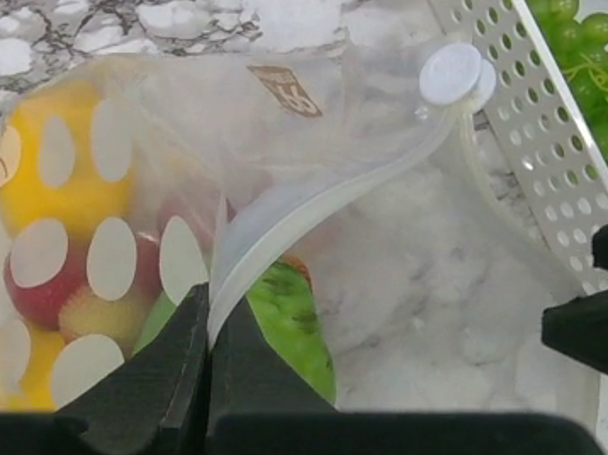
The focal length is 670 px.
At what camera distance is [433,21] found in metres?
0.391

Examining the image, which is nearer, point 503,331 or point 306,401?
point 306,401

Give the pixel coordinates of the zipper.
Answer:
(326, 201)

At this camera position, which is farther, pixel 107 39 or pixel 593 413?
pixel 593 413

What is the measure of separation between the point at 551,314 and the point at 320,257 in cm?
18.1

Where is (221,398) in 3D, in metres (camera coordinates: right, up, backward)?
(-0.011, -0.022, -0.084)

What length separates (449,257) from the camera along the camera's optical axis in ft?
1.235

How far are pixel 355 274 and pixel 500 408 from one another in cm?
10.8

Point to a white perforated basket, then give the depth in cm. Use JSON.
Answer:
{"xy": [498, 39], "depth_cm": 33.7}

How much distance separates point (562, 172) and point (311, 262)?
13.3 cm

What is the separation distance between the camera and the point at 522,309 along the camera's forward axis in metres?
0.381

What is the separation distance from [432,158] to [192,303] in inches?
10.76

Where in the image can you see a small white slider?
(450,73)

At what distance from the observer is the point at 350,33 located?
0.380 meters

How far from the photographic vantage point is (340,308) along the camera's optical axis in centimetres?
36.2

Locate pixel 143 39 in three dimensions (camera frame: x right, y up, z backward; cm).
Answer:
(-8.8, 10.3, -35.8)

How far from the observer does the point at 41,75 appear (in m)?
0.345

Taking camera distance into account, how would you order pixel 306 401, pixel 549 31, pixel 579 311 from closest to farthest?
pixel 306 401, pixel 579 311, pixel 549 31

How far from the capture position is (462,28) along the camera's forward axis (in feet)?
1.202

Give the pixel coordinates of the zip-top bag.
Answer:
(209, 124)

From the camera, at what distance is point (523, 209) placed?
0.388 meters
